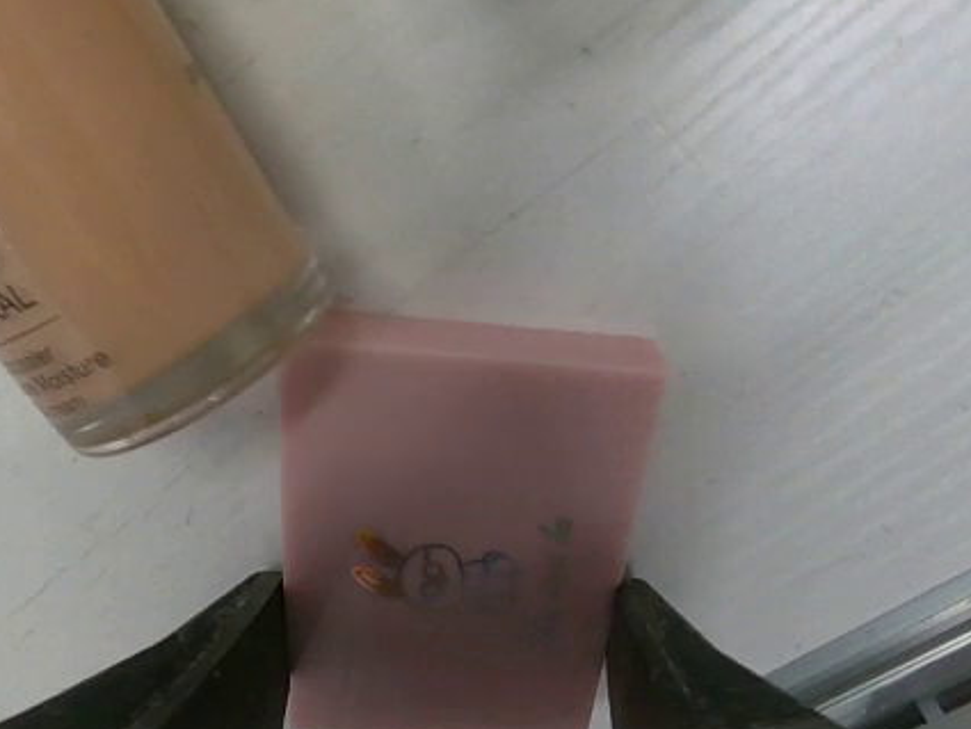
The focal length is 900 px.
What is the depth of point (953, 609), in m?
0.156
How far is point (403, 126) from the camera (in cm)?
11.1
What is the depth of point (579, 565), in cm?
13.5
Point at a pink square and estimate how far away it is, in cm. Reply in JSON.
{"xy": [467, 458], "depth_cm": 12.5}
